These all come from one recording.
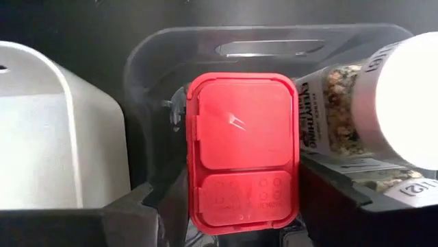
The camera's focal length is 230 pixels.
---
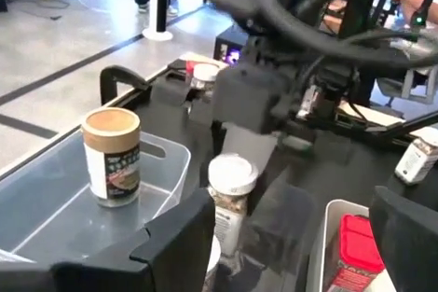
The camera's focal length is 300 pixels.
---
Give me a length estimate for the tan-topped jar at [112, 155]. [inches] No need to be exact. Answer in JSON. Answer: {"value_in": 5}
